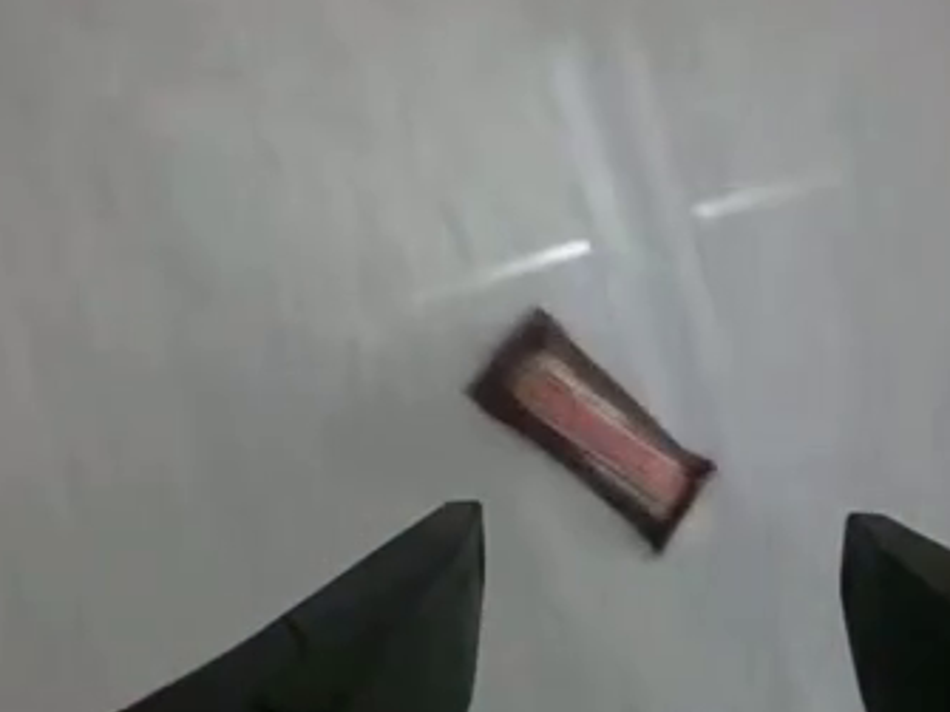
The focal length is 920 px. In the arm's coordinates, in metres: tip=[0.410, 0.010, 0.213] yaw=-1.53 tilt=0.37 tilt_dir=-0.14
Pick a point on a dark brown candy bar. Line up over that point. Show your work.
Dark brown candy bar: at (540, 390)
Spot straight below the gripper: (575, 440)
Offset right in the picture ≈ -0.012 m
Offset up in the picture ≈ 0.018 m
Picture right, in the arm's axes = (cos(yaw), sin(yaw)) = (cos(-1.53), sin(-1.53)) = (0.041, -0.999)
Picture up, in the arm's axes = (-sin(yaw), cos(yaw)) = (0.999, 0.041)
Move = offset right × picture right + offset up × picture up = -0.012 × (0.041, -0.999) + 0.018 × (0.999, 0.041) = (0.017, 0.013) m
New position = tip + move = (0.410, 0.010) + (0.017, 0.013) = (0.427, 0.023) m
Distance to move = √(0.017² + 0.013²) = 0.021 m
Lined up before moving (within 0.02 m)? 0.021 ≥ 0.02, so no
